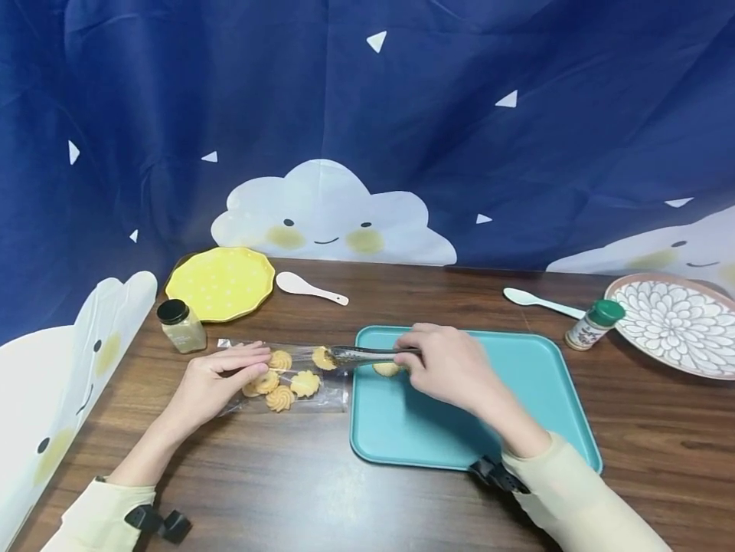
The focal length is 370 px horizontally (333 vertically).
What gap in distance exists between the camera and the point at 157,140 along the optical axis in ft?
1.64

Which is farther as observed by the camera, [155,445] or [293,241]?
[293,241]

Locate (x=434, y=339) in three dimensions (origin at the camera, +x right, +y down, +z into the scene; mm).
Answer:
(76, 81, 435)

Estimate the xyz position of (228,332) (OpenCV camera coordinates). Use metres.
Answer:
(-0.242, 0.108, 0.615)

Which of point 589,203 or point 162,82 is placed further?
point 589,203

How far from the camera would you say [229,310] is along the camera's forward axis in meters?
0.63

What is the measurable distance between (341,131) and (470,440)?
48.0 centimetres

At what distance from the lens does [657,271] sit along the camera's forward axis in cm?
69.1

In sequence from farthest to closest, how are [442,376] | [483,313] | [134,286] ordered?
1. [483,313]
2. [134,286]
3. [442,376]

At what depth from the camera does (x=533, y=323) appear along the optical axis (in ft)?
2.11

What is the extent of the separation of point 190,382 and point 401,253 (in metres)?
0.43

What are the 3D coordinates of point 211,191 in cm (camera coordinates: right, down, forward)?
(-26.6, -16.0, 59.8)

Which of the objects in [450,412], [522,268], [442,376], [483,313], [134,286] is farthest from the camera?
[522,268]

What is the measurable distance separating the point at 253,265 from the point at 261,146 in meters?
0.28

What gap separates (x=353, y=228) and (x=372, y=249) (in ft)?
0.22

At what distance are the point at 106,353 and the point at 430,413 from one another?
1.584ft

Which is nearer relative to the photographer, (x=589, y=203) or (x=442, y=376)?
(x=442, y=376)

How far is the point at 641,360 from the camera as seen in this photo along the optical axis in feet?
1.99

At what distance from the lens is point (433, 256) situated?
703 millimetres

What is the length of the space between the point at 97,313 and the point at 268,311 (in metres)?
0.27

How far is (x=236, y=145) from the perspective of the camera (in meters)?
0.52

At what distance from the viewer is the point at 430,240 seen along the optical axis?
2.177 feet

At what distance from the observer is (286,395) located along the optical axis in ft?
1.73
